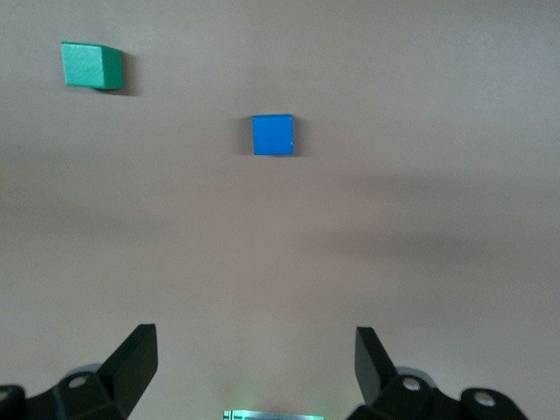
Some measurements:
Pixel (76,101) has a depth from the camera of 18.3 inches.
The distance from pixel (437,196) to pixel (66,199) is 22.0 inches.
Seen from the camera, pixel (321,233) lies at a depth of 20.6 inches.
Pixel (19,145) is at a depth of 19.1 inches.
Checking pixel (465,401) against pixel (437,196), the one with less depth is pixel (465,401).
Straight-line distance, pixel (465,401) to pixel (76,101): 21.3 inches.
The estimated depth of pixel (66,199) from the camera is 20.0 inches.
